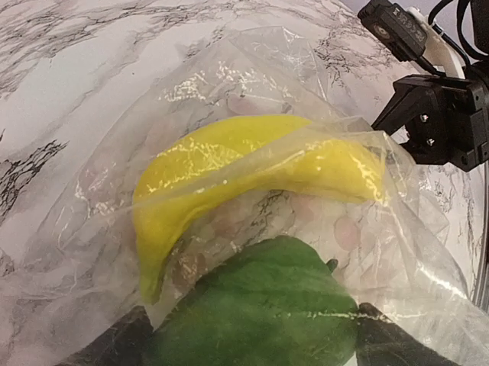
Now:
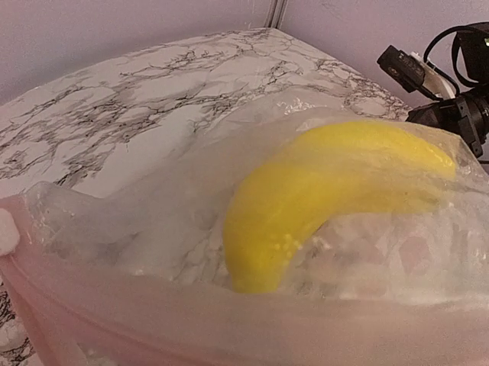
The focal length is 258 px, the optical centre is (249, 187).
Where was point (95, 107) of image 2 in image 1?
[28, 21]
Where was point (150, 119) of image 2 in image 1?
[86, 30]
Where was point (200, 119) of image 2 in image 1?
[146, 30]
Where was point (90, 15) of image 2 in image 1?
out of view
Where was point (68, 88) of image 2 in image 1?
[6, 3]
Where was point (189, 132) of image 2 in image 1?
[128, 44]
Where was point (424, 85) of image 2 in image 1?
moved
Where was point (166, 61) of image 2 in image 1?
out of view
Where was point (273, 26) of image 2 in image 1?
out of view
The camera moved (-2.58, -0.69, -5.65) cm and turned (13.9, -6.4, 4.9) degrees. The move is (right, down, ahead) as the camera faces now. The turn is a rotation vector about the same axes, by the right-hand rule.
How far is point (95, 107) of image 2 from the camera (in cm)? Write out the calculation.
In image 1: (28, 21)
Lens distortion: too large to triangulate
Estimated depth ≈ 27.8 cm
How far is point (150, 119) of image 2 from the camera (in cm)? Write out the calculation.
In image 1: (86, 30)
Lens distortion: too large to triangulate
Estimated depth ≈ 28.1 cm
